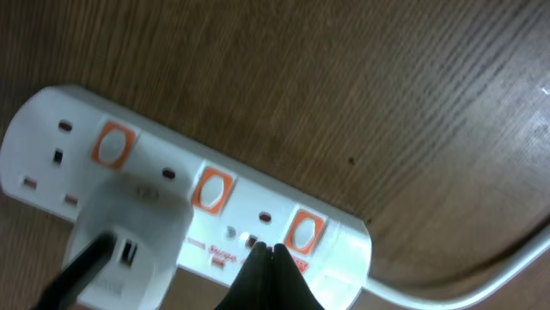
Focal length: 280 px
**Question:** How far does pixel (x=418, y=249) lie from the point of view of this shot?
**Answer:** 7.1 inches

**Question:** Given pixel (x=194, y=285) and pixel (x=31, y=189), return the one farther from the camera.
**Answer:** Pixel (x=194, y=285)

**Question:** 3 inches — is pixel (x=51, y=21) closer than that to the camera? True or false?
**Answer:** False

**Question:** Give an estimate of the distance between pixel (x=454, y=244) and pixel (x=418, y=249).
**Answer:** 0.9 inches

**Question:** So how far away from us is pixel (x=537, y=140) in this picture?
**Answer:** 6.1 inches

**Question:** Estimate depth: pixel (x=333, y=211).
**Answer:** 6.4 inches

